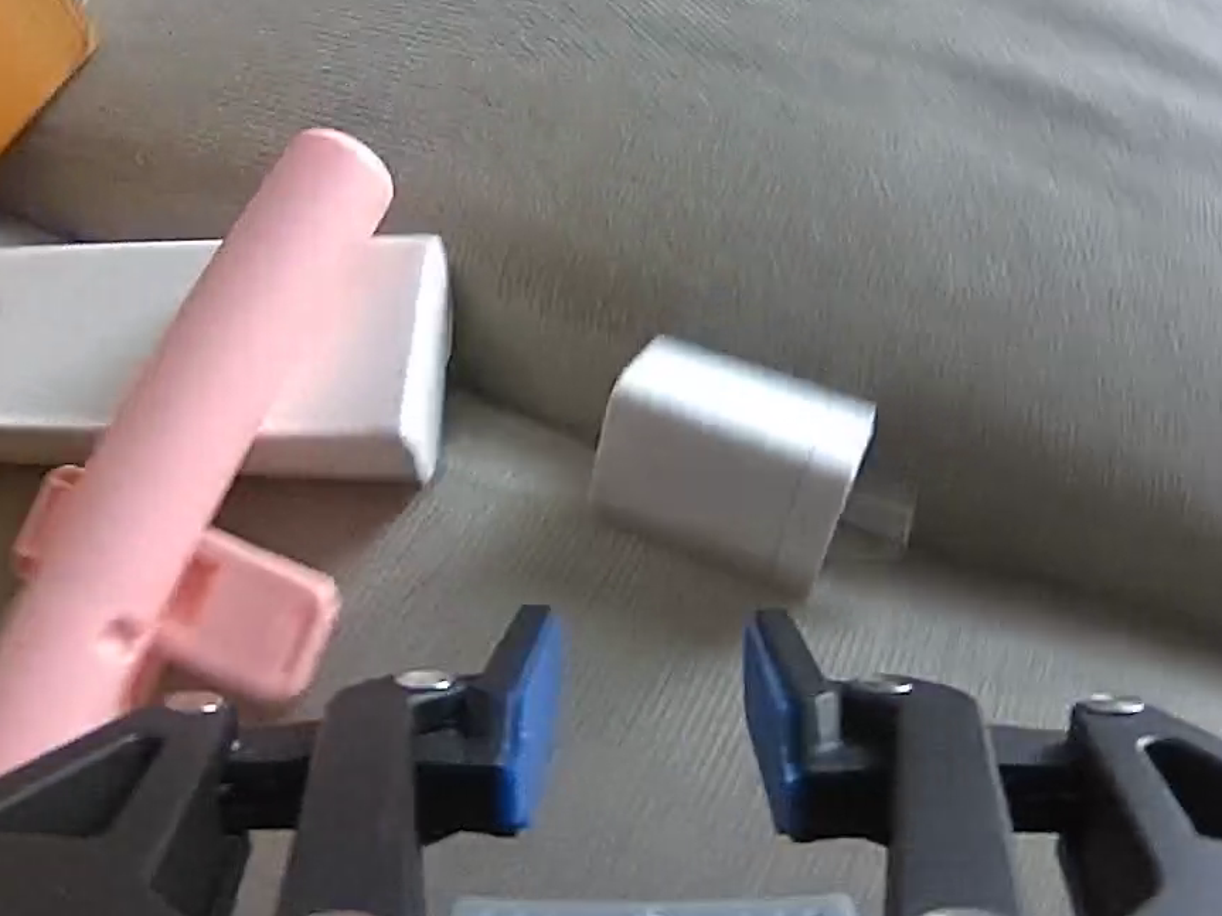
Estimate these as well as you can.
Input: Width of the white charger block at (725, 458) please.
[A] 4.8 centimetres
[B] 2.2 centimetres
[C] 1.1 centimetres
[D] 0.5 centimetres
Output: A
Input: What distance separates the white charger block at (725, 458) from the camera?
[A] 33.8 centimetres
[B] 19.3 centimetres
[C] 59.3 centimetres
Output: B
